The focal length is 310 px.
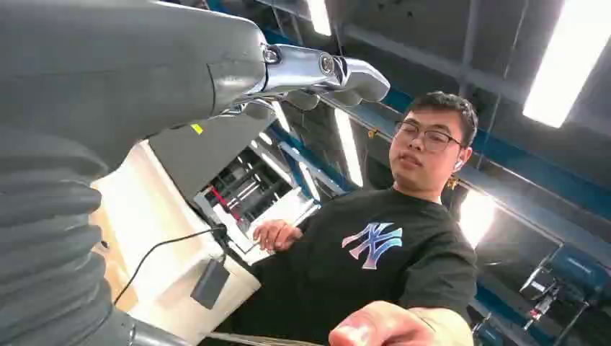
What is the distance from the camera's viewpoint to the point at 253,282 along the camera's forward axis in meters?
0.712

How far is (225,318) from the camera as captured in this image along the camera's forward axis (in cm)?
72.5

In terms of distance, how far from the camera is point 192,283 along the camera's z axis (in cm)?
59.2

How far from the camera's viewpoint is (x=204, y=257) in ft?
1.905

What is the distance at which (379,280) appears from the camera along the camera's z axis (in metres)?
0.601

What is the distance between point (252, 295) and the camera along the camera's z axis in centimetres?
73.6
